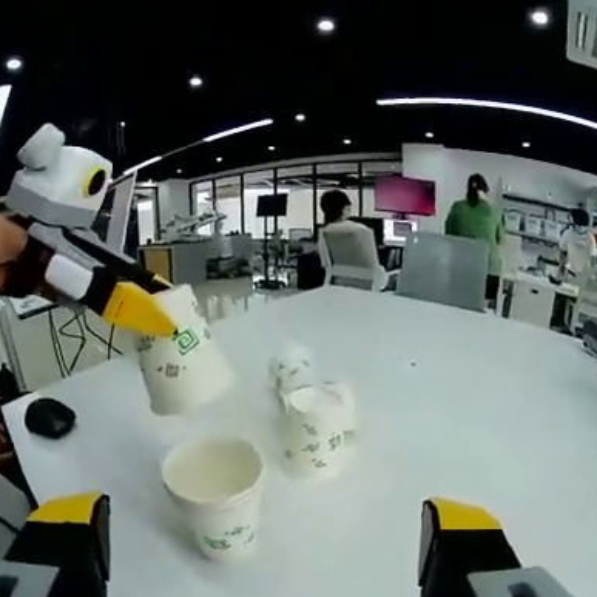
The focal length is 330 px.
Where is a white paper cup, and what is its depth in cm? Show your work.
Position in the image: (317, 451)
Edges: (286, 431), (346, 431)
Span in the image = 346 - 286 = 60 px
Actual span ≈ 6.2 cm
Distance = focal length × actual span / span in the image = 330 × 6.2 / 60 = 34.1 cm
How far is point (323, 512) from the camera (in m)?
0.282
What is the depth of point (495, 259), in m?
1.894
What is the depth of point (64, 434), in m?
0.395
